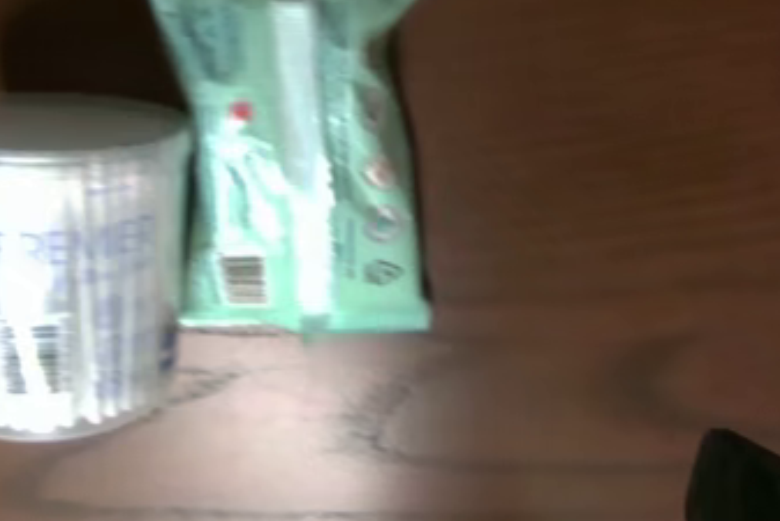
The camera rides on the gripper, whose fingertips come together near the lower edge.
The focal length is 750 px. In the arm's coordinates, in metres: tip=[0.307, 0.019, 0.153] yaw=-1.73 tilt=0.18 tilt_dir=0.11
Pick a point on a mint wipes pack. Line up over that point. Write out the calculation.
Mint wipes pack: pixel (281, 15)
Spot straight below the gripper: (320, 227)
Gap right in the picture: about -0.012 m
Gap up in the picture: about 0.062 m
Picture right, in the arm's axes = (cos(yaw), sin(yaw)) = (cos(-1.73), sin(-1.73)) = (-0.159, -0.987)
Picture up, in the arm's axes = (-sin(yaw), cos(yaw)) = (0.987, -0.159)
Move = gap right * picture right + gap up * picture up = -0.012 * (-0.159, -0.987) + 0.062 * (0.987, -0.159) = (0.063, 0.002) m
Target = tip + move = (0.307, 0.019) + (0.063, 0.002) = (0.370, 0.021) m
Length of the move = sqrt(0.063^2 + 0.002^2) = 0.063 m
Lined up to begin with (within 0.02 m)? 0.063 >= 0.02, so no
